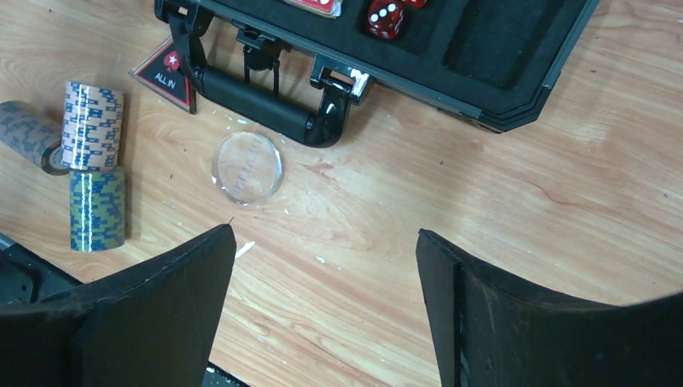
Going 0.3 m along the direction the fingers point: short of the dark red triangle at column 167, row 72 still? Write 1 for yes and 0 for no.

0

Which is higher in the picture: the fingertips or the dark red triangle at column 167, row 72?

The dark red triangle at column 167, row 72 is higher in the picture.

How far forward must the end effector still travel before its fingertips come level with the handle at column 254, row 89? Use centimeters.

Around 13.0 cm to go.

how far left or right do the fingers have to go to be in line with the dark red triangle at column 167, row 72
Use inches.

From here, 5.2 in to the left.

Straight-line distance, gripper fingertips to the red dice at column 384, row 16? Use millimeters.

Around 127 mm, I'd say.

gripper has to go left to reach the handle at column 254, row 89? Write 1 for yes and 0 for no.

1

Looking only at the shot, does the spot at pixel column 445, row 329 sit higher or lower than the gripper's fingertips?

In the shot, the spot at pixel column 445, row 329 appears lower than the gripper's fingertips.

